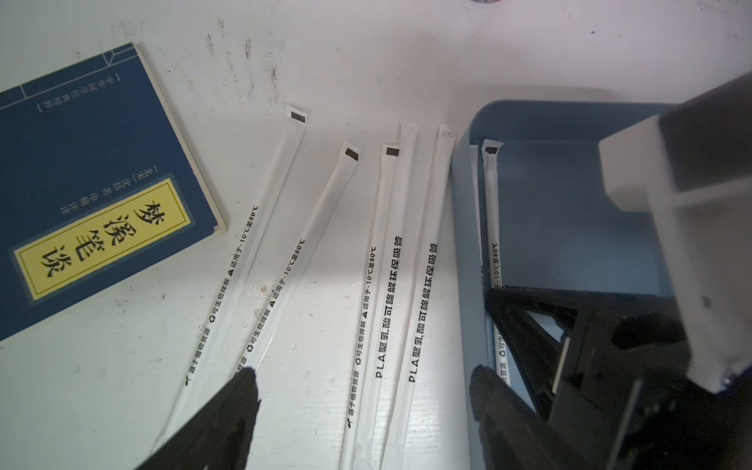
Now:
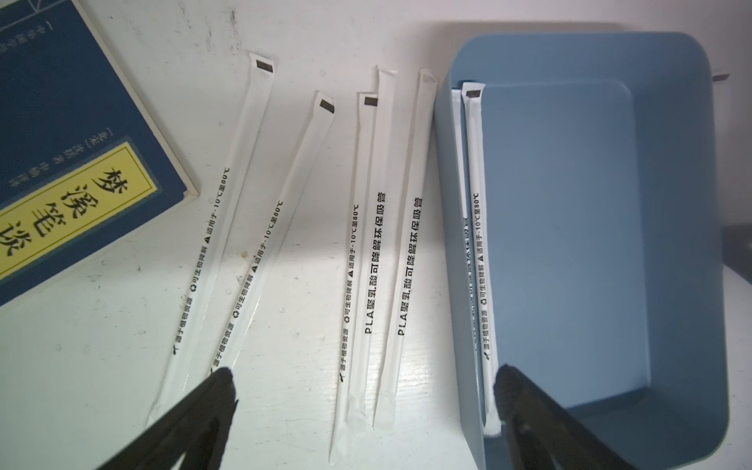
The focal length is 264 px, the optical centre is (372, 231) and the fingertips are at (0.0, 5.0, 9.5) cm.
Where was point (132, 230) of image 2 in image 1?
[162, 259]
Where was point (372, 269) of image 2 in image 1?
[386, 311]
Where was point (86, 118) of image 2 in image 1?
[136, 156]
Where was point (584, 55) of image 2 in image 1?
[595, 122]
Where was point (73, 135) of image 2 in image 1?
[123, 170]
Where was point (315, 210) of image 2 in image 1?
[334, 250]
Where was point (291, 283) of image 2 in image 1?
[305, 320]
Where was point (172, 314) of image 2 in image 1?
[188, 344]
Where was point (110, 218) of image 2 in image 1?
[144, 247]
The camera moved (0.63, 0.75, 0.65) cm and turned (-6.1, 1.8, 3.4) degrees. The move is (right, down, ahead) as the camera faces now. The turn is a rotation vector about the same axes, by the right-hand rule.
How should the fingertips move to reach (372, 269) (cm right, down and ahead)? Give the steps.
Same point in image 1: (386, 311)
Lens distortion: small, but non-square pixels can throw off triangulation
Depth ≈ 18.3 cm
Right of the camera ≈ 0.0 cm
Down from the camera ≈ 2.4 cm
From the fingertips = (right, down, depth) - fingertips = (0.0, 2.4, 18.3) - (0.0, 5.0, 9.5) = (0.0, -2.6, 8.8) cm
Would the fingertips close on that exact spot? no
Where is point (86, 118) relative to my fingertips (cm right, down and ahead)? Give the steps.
Same point in image 1: (136, 156)
Lens distortion: small, but non-square pixels can throw off triangulation
Depth ≈ 14.8 cm
Right of the camera ≈ -16.1 cm
Down from the camera ≈ -6.0 cm
From the fingertips = (right, down, depth) - fingertips = (-16.1, -6.0, 14.8) - (0.0, 5.0, 9.5) = (-16.1, -11.0, 5.3) cm
Would the fingertips close on that exact spot? no
